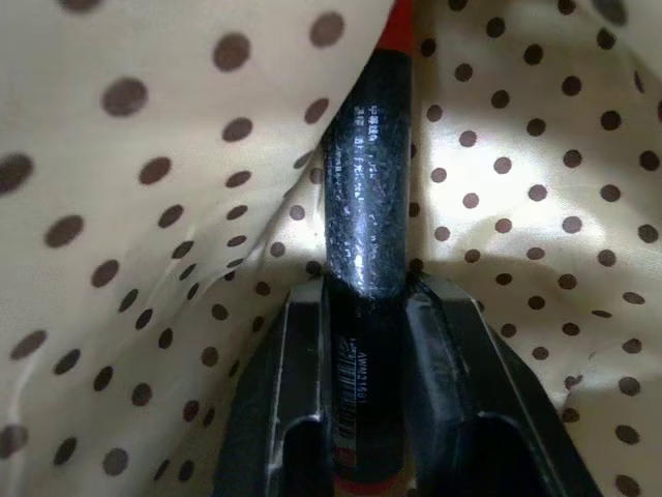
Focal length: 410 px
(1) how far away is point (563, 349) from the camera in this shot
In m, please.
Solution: 0.104 metres
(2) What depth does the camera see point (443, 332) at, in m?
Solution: 0.074 metres
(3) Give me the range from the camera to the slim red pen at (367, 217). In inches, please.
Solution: 3.2 inches
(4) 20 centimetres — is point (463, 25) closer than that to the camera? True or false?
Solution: true
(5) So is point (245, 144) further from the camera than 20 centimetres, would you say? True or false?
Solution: false
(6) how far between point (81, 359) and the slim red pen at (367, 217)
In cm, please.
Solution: 5.7 centimetres
